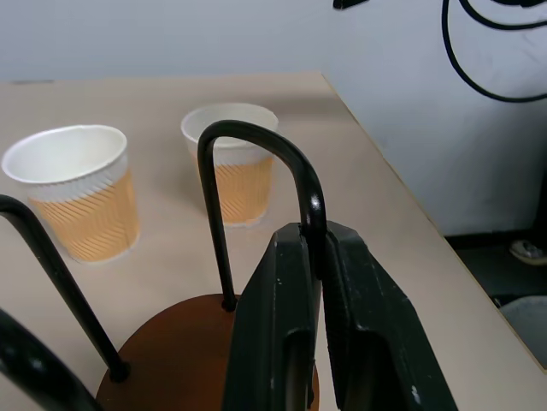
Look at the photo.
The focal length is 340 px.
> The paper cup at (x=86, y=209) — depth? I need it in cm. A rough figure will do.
22 cm.
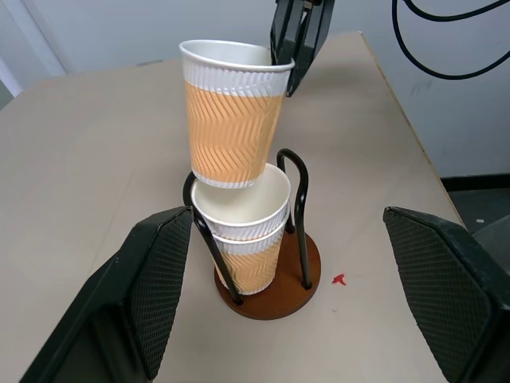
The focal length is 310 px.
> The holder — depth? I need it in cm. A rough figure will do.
28 cm.
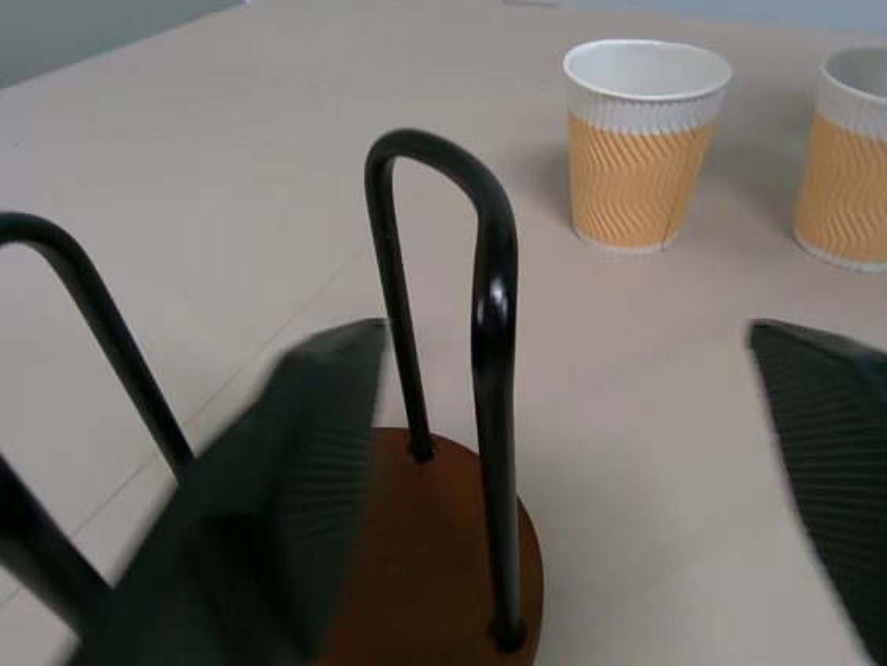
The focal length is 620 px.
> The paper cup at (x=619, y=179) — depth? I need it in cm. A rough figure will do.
27 cm.
